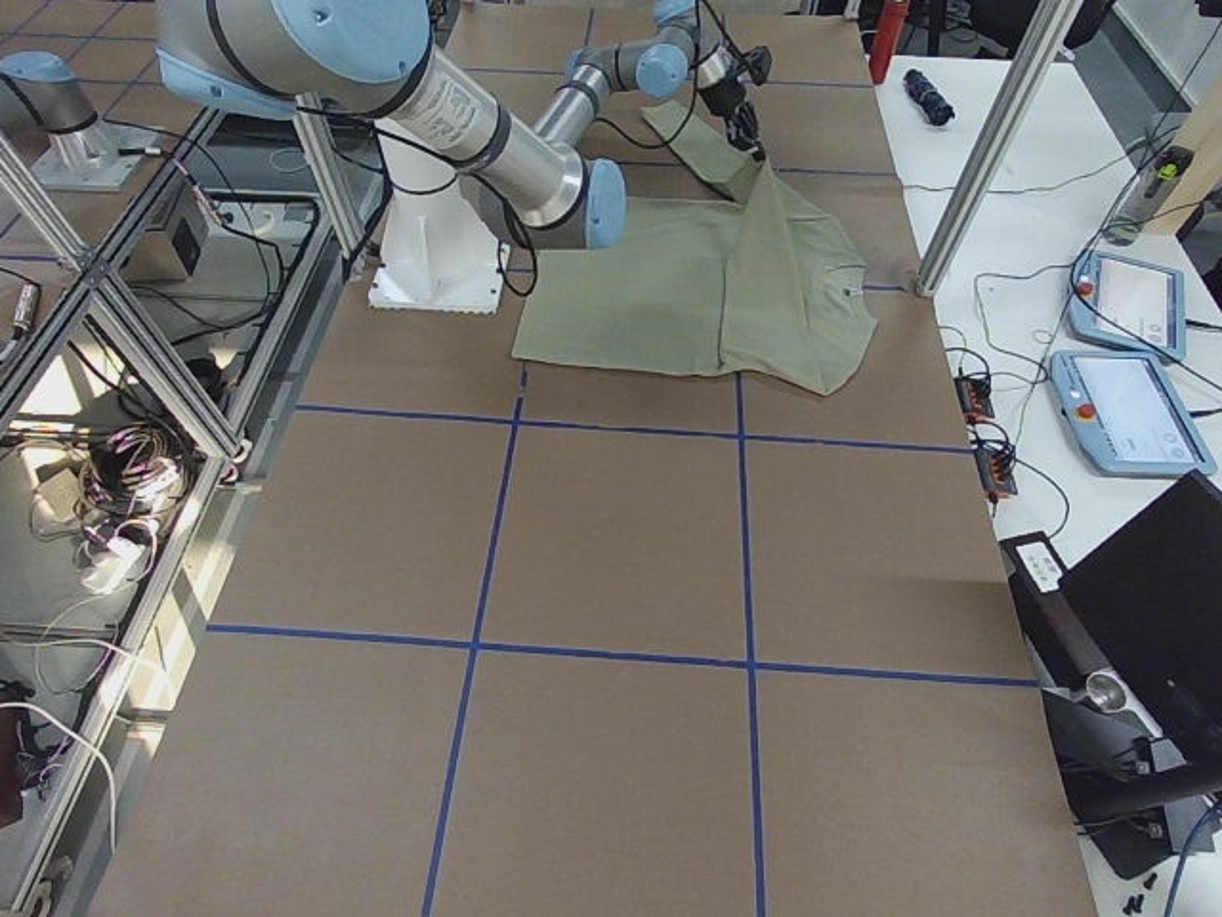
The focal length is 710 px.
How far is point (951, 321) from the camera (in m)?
1.549
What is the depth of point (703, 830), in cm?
88.9
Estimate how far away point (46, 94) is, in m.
1.546
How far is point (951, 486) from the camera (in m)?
1.184
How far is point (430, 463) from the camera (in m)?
1.198
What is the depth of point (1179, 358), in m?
1.460
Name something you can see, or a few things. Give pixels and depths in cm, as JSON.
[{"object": "black laptop", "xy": [1127, 642], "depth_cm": 92.2}, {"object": "dark folded umbrella", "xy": [938, 111], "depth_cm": 196.2}, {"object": "aluminium frame post", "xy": [1007, 132], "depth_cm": 113.2}, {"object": "red cylinder bottle", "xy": [888, 31], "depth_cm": 199.0}]
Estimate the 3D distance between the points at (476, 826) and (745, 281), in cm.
108.5
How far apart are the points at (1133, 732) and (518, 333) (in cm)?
118.2
